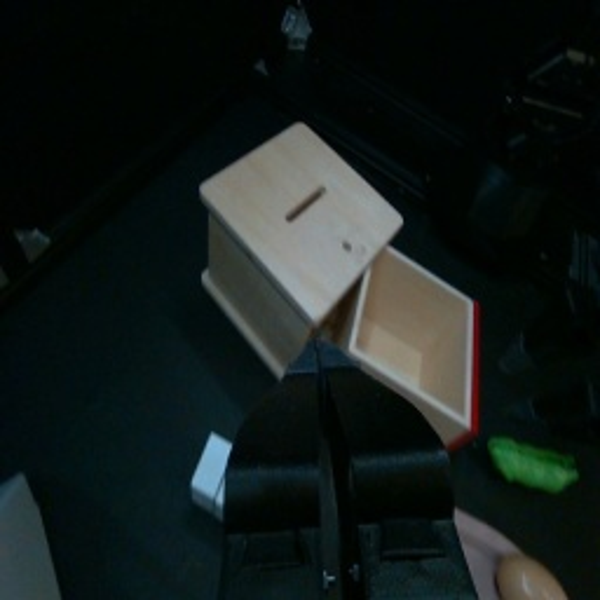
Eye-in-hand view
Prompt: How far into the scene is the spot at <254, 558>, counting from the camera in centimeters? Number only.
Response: 6.9

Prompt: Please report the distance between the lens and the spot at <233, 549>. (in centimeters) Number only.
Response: 7.0

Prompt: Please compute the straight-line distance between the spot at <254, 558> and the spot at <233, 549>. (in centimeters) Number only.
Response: 0.4

